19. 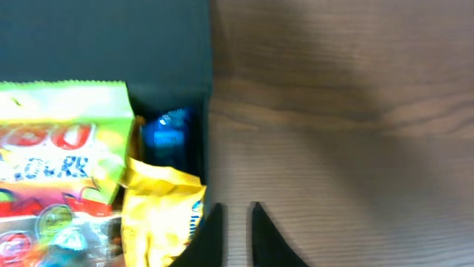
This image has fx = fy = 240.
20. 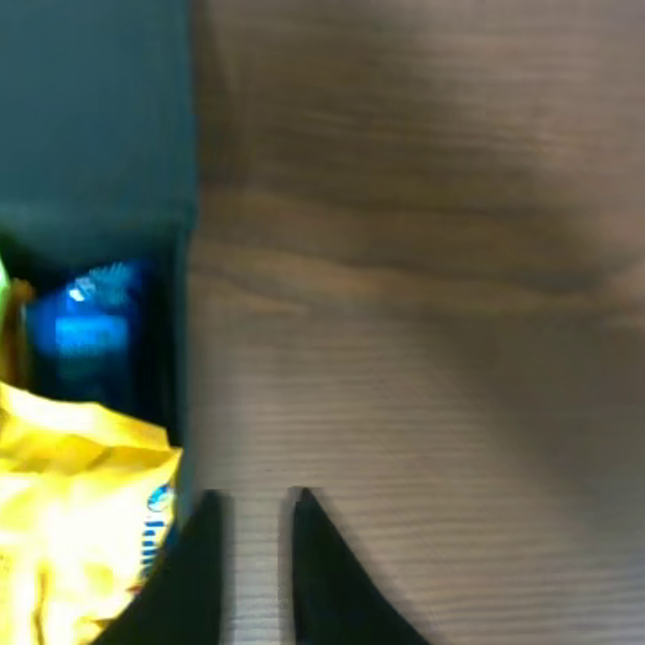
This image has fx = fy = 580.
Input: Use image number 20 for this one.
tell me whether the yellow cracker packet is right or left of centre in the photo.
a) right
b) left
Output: b
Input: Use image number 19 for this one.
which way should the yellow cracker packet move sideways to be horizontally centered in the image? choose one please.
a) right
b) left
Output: a
